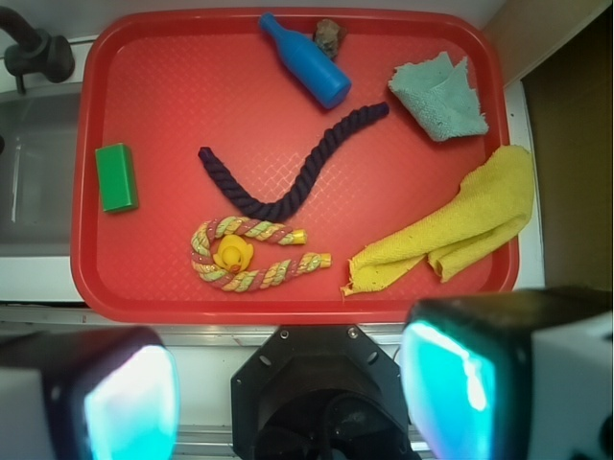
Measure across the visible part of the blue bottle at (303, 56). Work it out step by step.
Physical span ≈ 3.2 cm
Endpoints: (289, 70), (316, 45)
Span in the image = √((316 - 289)² + (70 - 45)²) = 37 px
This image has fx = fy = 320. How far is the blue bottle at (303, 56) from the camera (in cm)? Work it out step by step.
Depth = focal length × physical span / span in the image = 320 × 3.2 / 37 = 27.7 cm
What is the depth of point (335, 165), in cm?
29.6
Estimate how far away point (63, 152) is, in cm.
29.4
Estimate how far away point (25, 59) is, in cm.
27.2
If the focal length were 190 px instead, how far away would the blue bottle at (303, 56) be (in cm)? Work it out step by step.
Depth = focal length × physical span / span in the image = 190 × 3.2 / 37 = 16.4 cm
